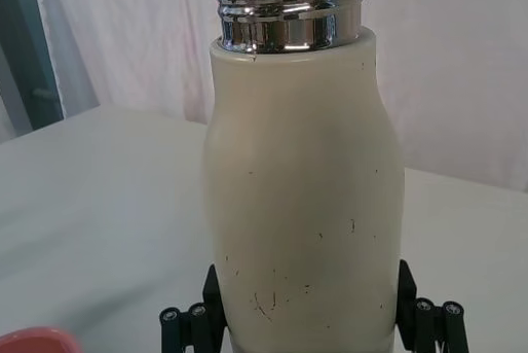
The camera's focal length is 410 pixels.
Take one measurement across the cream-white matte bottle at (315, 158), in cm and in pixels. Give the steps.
Real size ≈ 6.1 cm
Endpoints: (204, 162), (400, 155)
Size in pixels = √((400 − 204)² + (162 − 155)²) = 196 px
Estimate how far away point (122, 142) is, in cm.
61.6
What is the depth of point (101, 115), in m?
0.738
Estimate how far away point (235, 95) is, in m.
0.111
